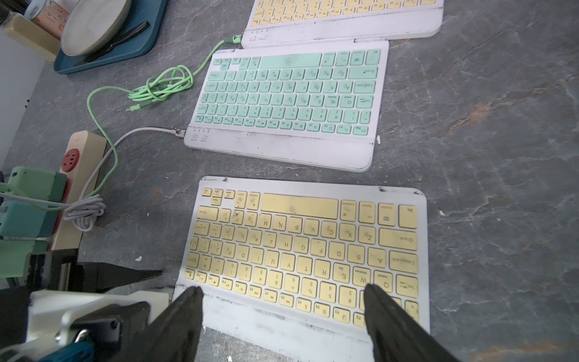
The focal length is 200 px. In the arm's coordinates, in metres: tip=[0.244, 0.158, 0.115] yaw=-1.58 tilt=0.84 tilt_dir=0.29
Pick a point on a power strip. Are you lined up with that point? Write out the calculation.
Power strip: pixel (85, 150)
Going straight down, the gripper lands at: (318, 275)
Error right in the image ≈ -0.358 m
Error up in the image ≈ 0.160 m
Image right, in the arm's axes = (cos(yaw), sin(yaw)) = (cos(-1.58), sin(-1.58)) = (-0.009, -1.000)
Image up, in the arm's axes = (-sin(yaw), cos(yaw)) = (1.000, -0.009)
Move = error right × image right + error up × image up = -0.358 × (-0.009, -1.000) + 0.160 × (1.000, -0.009) = (0.163, 0.357) m
Target = tip + move = (0.244, 0.158) + (0.163, 0.357) = (0.407, 0.515) m
Length of the move = √(0.163² + 0.357²) = 0.392 m
Lined up (within 0.02 m)? 0.392 ≥ 0.02, so no
